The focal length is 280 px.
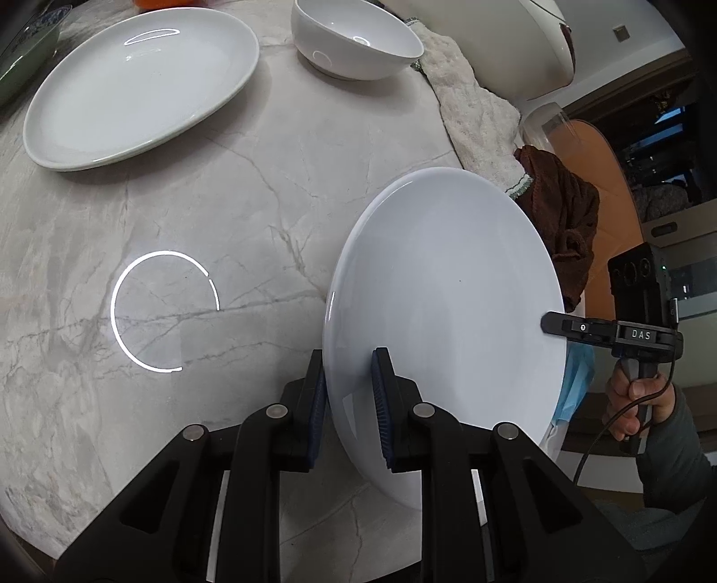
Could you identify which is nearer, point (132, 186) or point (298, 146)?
point (132, 186)

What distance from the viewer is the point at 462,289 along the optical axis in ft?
0.505

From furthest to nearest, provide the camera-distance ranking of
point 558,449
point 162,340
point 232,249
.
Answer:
point 558,449 > point 232,249 > point 162,340

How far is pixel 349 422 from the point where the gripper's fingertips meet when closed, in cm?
3.3

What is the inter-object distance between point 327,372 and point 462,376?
0.299 ft

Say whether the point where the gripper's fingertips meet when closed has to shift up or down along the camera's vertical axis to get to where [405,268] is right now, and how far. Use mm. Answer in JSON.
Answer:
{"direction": "up", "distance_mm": 45}

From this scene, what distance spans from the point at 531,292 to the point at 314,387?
0.168m

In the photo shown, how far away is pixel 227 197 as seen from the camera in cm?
12.2

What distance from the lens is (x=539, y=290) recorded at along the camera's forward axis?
0.559 ft

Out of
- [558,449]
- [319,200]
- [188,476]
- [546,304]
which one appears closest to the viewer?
[188,476]

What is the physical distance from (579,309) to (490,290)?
267 mm

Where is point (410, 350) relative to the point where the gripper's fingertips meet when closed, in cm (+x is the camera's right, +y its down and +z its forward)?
(3.1, -0.4, 0.4)

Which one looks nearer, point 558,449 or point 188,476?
point 188,476

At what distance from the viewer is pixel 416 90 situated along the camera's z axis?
20.4cm

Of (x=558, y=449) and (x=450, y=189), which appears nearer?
(x=450, y=189)

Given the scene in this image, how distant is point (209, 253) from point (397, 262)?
8.8 centimetres

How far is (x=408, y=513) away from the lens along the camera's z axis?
13.5 cm

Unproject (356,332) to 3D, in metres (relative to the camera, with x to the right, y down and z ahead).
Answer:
(0.003, 0.019, 0.117)

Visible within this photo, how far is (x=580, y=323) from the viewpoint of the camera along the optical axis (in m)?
0.156

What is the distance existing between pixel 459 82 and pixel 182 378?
0.978ft

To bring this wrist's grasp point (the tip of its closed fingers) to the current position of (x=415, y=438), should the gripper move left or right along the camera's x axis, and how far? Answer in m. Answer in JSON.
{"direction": "right", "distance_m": 0.019}

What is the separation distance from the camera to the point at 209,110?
4.25 inches

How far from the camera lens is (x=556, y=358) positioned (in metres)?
0.165

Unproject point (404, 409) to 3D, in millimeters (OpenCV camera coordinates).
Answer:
(17, 38, 80)

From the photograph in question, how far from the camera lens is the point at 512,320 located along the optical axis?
0.170 meters

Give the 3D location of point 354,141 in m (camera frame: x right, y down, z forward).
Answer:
(0.003, -0.094, 0.162)

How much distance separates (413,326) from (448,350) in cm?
3.0
